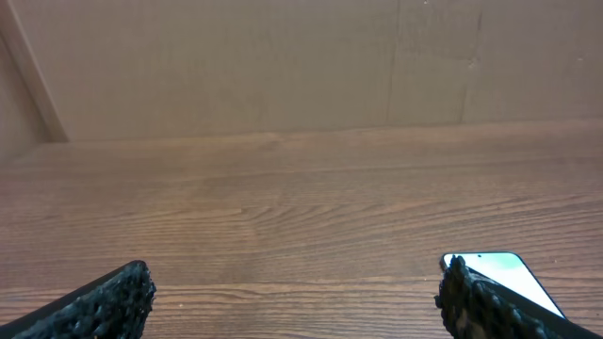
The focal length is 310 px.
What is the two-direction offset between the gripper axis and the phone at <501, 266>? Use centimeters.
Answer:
19.1 cm to the right and 13.7 cm down.
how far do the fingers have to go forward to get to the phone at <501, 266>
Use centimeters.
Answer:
About 14.9 cm.
